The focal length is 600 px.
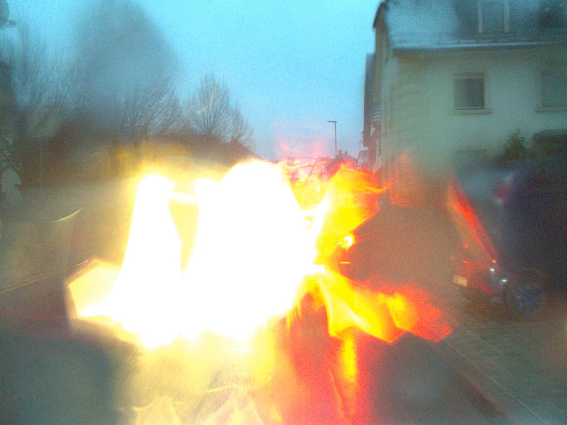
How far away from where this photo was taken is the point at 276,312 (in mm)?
9493

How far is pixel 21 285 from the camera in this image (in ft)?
39.2

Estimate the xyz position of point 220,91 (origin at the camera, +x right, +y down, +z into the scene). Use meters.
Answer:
(-5.42, -9.87, 51.61)

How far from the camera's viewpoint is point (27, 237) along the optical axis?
26934 millimetres

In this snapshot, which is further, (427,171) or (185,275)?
(427,171)

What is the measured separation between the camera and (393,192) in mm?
24017

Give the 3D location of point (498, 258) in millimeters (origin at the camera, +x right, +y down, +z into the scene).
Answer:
(2677, 551, 7399)

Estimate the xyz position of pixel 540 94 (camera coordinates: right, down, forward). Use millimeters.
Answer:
(9029, -3977, 20770)

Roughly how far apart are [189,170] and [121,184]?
32.4 ft

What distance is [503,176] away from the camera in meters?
19.4

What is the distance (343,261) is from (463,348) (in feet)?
11.3

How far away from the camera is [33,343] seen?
6876 mm

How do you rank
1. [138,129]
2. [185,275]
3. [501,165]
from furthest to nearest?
[138,129] → [501,165] → [185,275]

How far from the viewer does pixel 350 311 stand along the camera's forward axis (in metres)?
9.24

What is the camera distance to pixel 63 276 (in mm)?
13653

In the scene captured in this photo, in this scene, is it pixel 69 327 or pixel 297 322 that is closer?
pixel 69 327

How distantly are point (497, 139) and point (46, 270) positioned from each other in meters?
15.3

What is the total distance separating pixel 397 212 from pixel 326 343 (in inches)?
575

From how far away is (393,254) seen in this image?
55.9 ft

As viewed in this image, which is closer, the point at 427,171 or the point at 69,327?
the point at 69,327

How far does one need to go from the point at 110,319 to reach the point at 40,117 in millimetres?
11073

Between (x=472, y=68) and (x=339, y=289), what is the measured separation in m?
14.4

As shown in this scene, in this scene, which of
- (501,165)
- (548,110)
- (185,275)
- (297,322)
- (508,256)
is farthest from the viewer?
(548,110)
